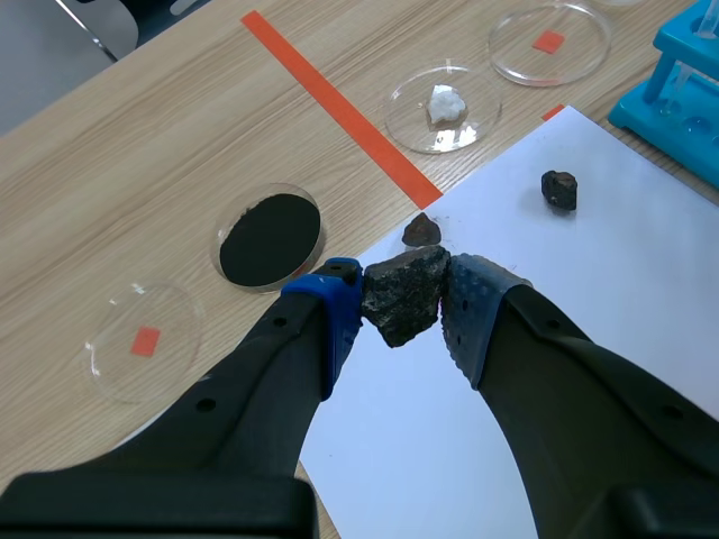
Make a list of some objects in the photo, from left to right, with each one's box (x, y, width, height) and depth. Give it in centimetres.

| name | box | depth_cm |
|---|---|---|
| clear petri dish | [85, 282, 116, 120] | 32.3 |
| clear petri dish | [210, 183, 115, 110] | 32.9 |
| white paper sheet | [301, 108, 418, 431] | 25.2 |
| clear petri dish | [385, 60, 116, 94] | 35.3 |
| white rock | [427, 84, 39, 41] | 33.6 |
| clear petri dish | [489, 2, 122, 84] | 35.6 |
| blue test tube rack | [609, 0, 110, 188] | 27.3 |

